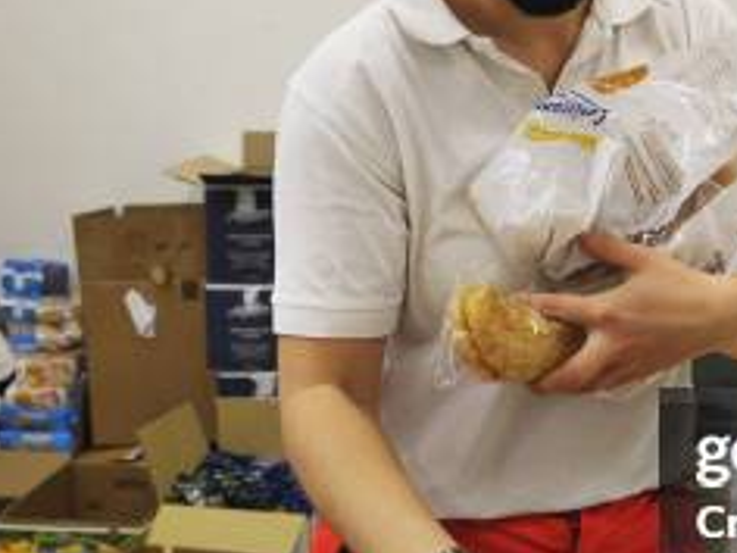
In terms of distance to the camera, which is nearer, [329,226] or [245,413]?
[329,226]

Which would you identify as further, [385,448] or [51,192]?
[51,192]

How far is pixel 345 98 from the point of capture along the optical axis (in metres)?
1.04

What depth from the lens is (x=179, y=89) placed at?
404cm

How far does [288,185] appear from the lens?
3.44 feet

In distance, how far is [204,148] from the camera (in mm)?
4062

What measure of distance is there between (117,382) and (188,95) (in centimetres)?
96

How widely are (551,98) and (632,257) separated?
0.15 meters

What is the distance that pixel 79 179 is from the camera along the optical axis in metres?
4.13

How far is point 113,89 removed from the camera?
13.4 feet

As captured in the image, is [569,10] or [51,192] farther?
[51,192]

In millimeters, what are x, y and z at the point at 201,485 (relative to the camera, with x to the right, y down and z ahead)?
(-433, 550, 3270)

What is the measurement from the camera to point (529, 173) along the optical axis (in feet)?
3.10

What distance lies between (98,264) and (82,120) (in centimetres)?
54

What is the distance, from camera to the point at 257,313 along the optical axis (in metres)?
3.53

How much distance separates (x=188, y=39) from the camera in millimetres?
4021

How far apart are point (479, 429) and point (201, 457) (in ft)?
8.43

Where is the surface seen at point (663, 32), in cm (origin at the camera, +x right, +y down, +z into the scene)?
(28, -23, 113)

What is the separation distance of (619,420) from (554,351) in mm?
249

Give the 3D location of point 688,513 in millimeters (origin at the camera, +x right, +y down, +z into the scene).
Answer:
(411, 305, 1535)

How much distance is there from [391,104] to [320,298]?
0.59 feet
